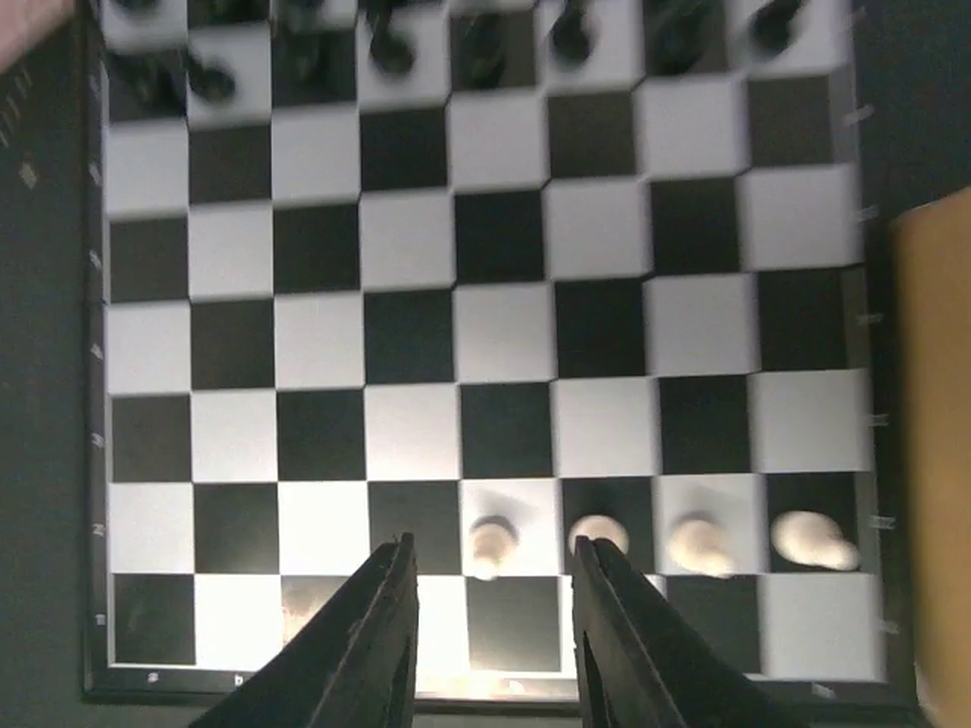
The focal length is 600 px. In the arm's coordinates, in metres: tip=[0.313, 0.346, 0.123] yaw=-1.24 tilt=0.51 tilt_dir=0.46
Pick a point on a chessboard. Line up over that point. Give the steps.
Chessboard: at (419, 296)
Going straight down, the gripper lands at: (517, 485)
Gap right in the picture ≈ -0.032 m
Gap up in the picture ≈ 0.062 m
Picture right, in the arm's axes = (cos(yaw), sin(yaw)) = (cos(-1.24), sin(-1.24)) = (0.325, -0.946)
Picture up, in the arm's axes = (-sin(yaw), cos(yaw)) = (0.946, 0.325)
Move = gap right · picture right + gap up · picture up = -0.032 · (0.325, -0.946) + 0.062 · (0.946, 0.325) = (0.048, 0.050) m
Goal = tip + move = (0.313, 0.346) + (0.048, 0.050) = (0.361, 0.396) m
Distance to move = √(0.048² + 0.050²) = 0.069 m
Lined up before the move (within 0.02 m)? 0.069 ≥ 0.02, so no
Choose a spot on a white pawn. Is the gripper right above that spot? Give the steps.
White pawn: at (807, 537)
Going straight down, the gripper lands at: (517, 485)
Gap right in the picture ≈ 0.086 m
Gap up in the picture ≈ -0.015 m
Picture right, in the arm's axes = (cos(yaw), sin(yaw)) = (cos(-1.24), sin(-1.24)) = (0.325, -0.946)
Picture up, in the arm's axes = (-sin(yaw), cos(yaw)) = (0.946, 0.325)
Move = gap right · picture right + gap up · picture up = 0.086 · (0.325, -0.946) + (-0.015) · (0.946, 0.325) = (0.014, -0.086) m
Goal = tip + move = (0.313, 0.346) + (0.014, -0.086) = (0.327, 0.260) m
Distance to move = √(0.014² + (-0.086)²) = 0.087 m
Lined up (within 0.02 m)? 0.087 ≥ 0.02, so no
